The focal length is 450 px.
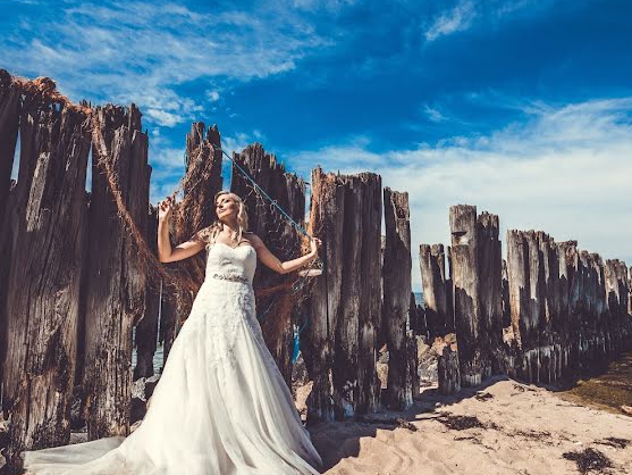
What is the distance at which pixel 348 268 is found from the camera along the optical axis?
5499 mm

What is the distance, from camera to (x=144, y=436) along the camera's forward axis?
346 cm

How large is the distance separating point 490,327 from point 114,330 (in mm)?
6297

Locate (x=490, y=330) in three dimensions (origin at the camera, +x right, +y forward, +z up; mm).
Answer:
(3115, 7928, -1647)

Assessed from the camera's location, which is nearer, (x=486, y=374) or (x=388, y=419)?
(x=388, y=419)

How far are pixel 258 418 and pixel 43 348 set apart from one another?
5.81ft

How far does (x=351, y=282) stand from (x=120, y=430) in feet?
9.22

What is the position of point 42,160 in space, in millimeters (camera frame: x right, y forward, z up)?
(-2166, 3734, 607)

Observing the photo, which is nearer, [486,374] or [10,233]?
[10,233]

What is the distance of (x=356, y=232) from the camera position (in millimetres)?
5606

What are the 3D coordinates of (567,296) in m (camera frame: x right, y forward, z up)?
(6.33, 11.09, -1.47)

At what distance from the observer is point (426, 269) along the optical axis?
29.7ft

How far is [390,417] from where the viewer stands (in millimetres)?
5414

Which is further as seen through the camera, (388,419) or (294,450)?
(388,419)

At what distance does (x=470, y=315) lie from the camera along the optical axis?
7553 millimetres

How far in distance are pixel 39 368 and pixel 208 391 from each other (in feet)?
4.29

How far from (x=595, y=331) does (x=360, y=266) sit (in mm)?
10935

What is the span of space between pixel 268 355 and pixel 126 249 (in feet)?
5.13

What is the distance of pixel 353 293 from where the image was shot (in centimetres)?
550

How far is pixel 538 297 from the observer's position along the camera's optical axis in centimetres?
933

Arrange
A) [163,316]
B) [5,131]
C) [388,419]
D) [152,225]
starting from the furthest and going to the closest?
[163,316] > [388,419] > [152,225] > [5,131]

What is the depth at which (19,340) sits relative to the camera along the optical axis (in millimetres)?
3608

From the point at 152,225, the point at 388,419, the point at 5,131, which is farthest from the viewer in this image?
the point at 388,419
